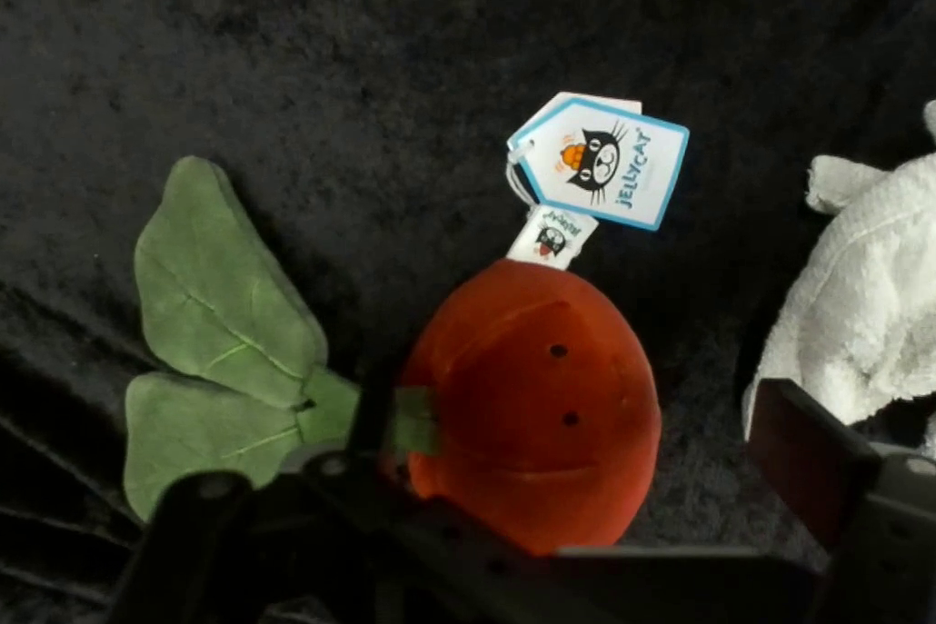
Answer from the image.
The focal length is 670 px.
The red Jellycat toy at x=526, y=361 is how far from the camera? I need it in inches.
6.3
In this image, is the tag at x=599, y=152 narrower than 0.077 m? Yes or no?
Yes
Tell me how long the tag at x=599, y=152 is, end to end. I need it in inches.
2.0
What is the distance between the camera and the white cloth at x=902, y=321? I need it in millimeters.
185
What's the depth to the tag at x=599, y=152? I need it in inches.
8.0
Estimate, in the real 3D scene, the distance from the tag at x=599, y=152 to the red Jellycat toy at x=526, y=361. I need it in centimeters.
7.9
